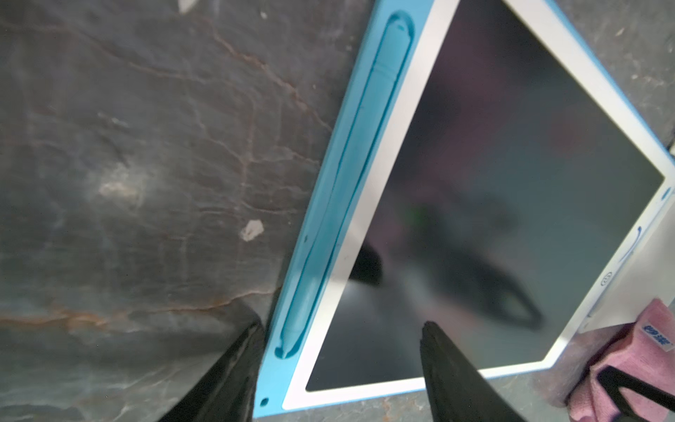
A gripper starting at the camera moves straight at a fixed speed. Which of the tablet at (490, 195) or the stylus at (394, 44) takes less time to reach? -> the stylus
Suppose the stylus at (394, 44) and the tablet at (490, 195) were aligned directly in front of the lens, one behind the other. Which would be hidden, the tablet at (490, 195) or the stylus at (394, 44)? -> the tablet
